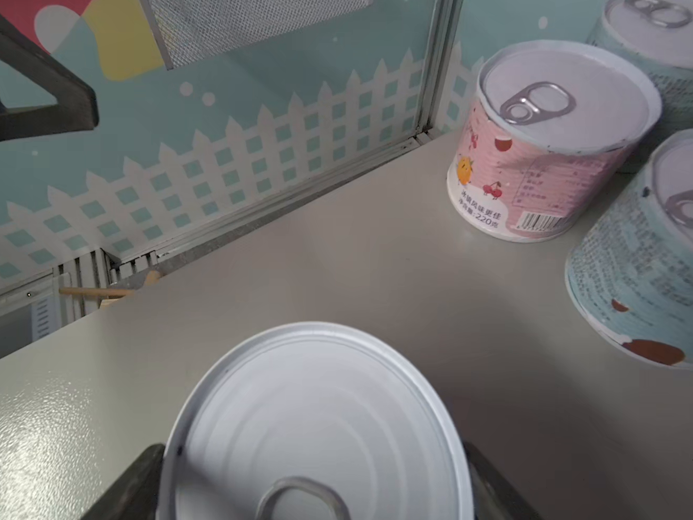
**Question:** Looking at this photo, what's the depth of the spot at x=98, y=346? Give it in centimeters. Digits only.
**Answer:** 16.9

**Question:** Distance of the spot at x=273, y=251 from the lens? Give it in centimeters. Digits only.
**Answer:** 20.1

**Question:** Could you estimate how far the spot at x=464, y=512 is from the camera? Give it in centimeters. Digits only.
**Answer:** 8.0

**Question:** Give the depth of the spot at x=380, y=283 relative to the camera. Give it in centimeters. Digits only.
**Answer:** 19.1

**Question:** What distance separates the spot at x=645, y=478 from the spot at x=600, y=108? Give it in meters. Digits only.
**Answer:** 0.143

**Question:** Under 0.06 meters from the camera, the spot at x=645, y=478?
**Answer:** No

